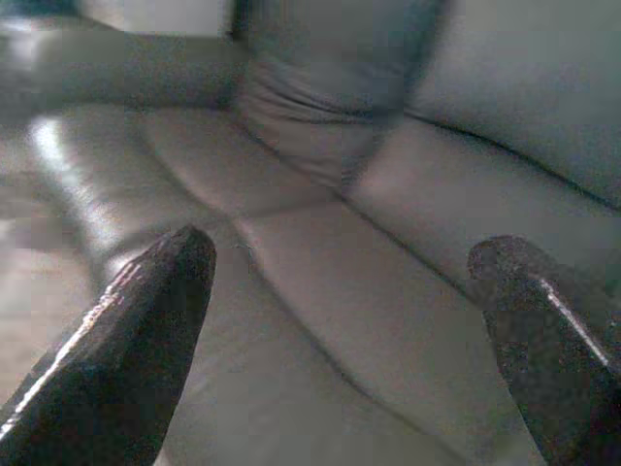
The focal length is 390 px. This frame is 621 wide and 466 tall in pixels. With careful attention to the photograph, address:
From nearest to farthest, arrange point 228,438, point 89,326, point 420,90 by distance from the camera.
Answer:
1. point 89,326
2. point 228,438
3. point 420,90

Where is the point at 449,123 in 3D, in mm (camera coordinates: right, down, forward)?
(299, -229, 861)

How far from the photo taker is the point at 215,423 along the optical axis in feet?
1.533

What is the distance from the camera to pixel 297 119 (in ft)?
3.387

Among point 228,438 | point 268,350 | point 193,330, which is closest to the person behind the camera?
point 193,330

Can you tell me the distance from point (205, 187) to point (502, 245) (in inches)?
32.18

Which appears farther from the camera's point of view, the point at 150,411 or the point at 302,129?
the point at 302,129

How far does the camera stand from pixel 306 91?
100.7 cm

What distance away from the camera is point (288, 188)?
92.2 centimetres

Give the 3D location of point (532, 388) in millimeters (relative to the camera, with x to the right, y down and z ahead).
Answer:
(41, 30, 74)

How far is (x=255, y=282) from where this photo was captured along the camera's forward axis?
2.161 feet

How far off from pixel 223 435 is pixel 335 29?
33.90 inches

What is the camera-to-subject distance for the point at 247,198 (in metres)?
0.861

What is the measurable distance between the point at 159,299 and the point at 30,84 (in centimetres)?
111.7

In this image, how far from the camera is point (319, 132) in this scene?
1003mm

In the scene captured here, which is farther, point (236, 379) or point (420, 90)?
point (420, 90)

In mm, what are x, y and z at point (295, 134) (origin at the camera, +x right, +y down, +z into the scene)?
(-43, -246, 1033)

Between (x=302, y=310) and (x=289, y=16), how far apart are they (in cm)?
78.8

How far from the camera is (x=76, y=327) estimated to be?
63mm

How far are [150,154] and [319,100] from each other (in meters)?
0.425

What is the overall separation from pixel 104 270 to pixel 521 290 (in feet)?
2.181

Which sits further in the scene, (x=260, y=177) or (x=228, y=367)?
(x=260, y=177)

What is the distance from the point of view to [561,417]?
67 mm
